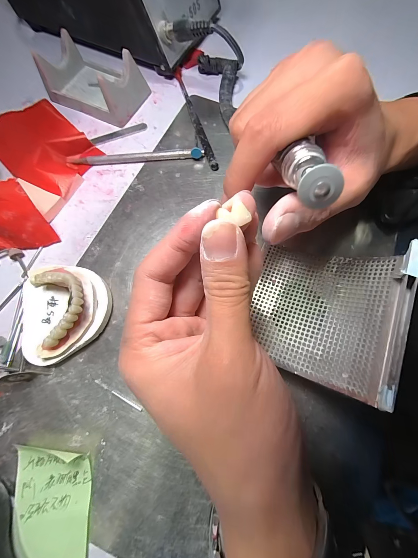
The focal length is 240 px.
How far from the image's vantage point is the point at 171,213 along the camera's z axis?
23.3cm

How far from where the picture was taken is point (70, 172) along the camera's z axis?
25.2 centimetres

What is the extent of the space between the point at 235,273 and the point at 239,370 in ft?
0.125

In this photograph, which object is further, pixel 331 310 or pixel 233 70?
pixel 233 70

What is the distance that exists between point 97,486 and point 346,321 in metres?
0.208

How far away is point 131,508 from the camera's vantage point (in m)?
0.176

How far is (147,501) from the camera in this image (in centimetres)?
17.6

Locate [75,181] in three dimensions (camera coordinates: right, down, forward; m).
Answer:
(-0.131, -0.100, 0.250)

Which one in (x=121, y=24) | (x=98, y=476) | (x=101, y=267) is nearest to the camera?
(x=98, y=476)

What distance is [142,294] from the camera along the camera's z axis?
109 mm

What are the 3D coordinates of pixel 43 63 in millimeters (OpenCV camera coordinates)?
(-171, -229, 261)

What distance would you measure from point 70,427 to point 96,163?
241 mm

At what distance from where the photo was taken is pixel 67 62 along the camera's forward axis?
0.274 m

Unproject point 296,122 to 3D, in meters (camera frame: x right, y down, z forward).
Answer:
(0.038, -0.068, 0.095)

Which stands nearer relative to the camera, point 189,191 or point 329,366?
point 329,366

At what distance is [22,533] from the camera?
0.578ft

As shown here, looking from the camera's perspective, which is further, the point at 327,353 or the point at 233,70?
the point at 233,70

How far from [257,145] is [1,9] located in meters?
0.518

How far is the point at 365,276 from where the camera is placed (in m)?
0.163

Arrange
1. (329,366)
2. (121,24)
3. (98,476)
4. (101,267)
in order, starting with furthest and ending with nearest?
1. (121,24)
2. (101,267)
3. (98,476)
4. (329,366)

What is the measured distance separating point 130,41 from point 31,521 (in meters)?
0.447

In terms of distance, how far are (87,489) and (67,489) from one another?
14 mm

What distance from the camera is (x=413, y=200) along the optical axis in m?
0.182
